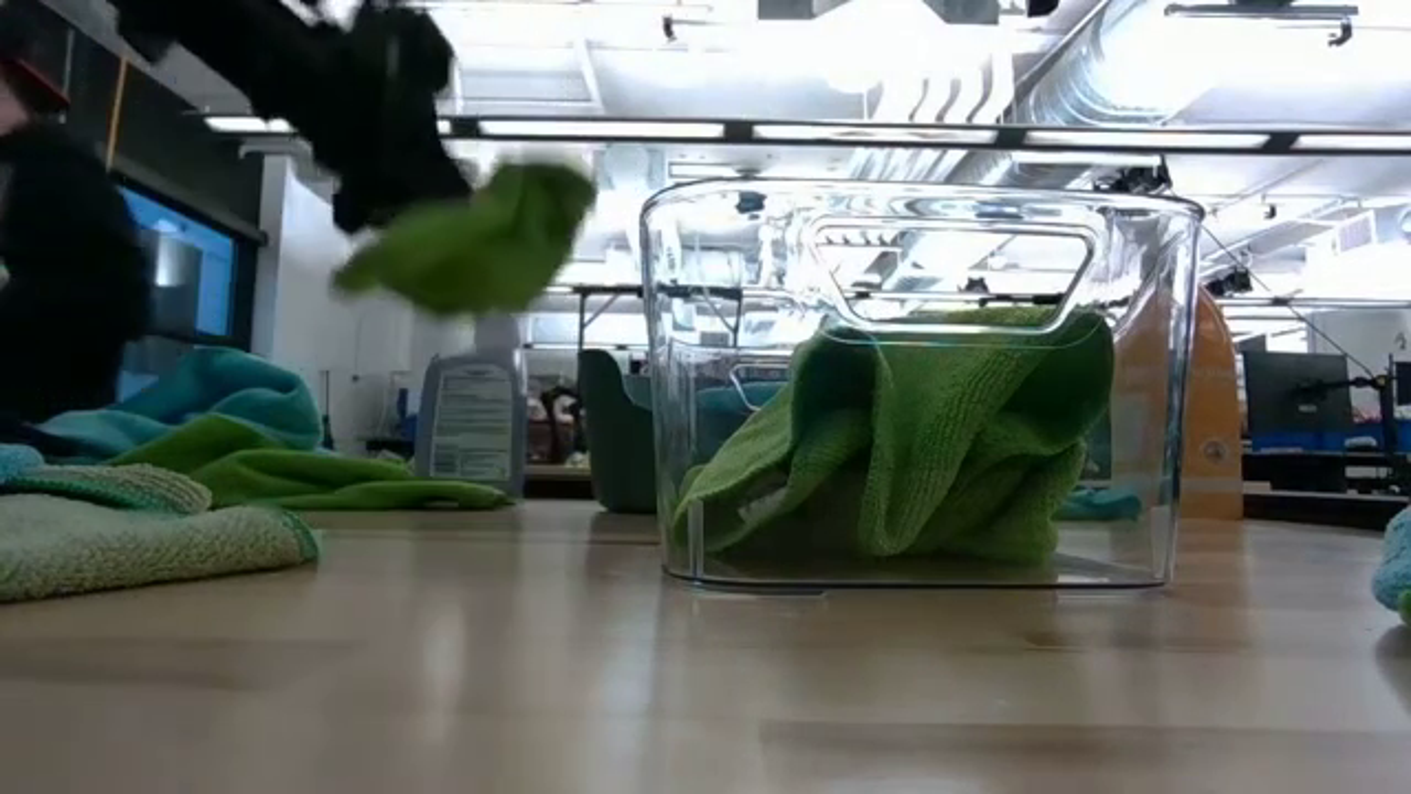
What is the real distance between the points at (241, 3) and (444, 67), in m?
0.115
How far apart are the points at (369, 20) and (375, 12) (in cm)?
0.7
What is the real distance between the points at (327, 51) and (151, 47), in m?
0.155
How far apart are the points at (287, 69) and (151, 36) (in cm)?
8.4
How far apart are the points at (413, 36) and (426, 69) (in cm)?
7.6
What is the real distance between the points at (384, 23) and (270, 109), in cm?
11.5
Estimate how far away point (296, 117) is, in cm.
41.3
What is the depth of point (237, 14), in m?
0.394
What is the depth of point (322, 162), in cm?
43.7
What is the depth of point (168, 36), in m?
0.418
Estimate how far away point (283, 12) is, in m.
0.406
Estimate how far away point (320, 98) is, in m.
0.404
